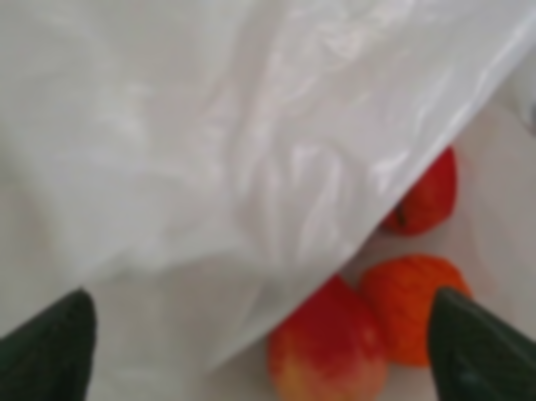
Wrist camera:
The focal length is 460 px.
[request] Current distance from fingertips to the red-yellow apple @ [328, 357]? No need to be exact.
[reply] 12 centimeters
